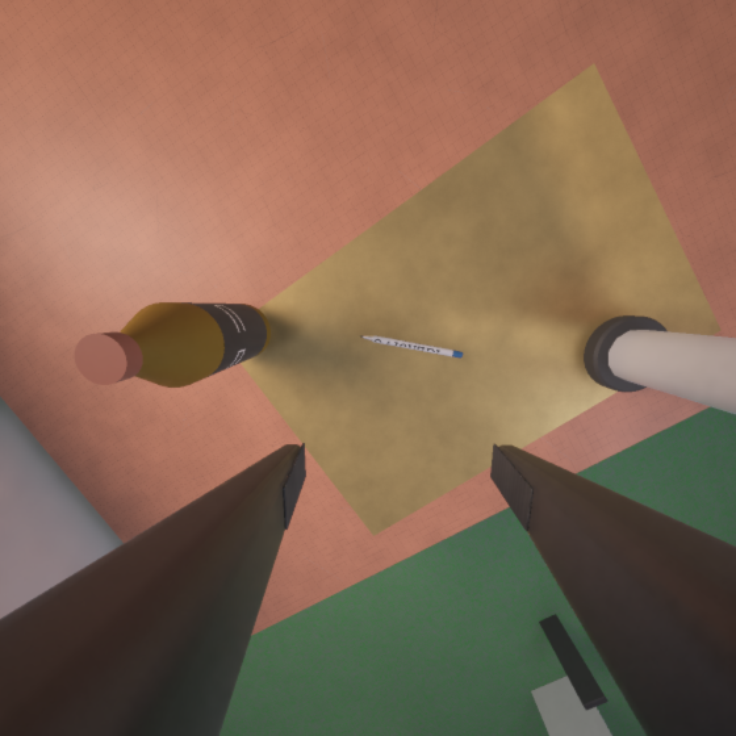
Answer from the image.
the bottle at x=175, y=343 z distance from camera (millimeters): 218
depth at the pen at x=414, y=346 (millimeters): 378
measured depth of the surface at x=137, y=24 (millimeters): 325
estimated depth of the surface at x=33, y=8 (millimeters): 324
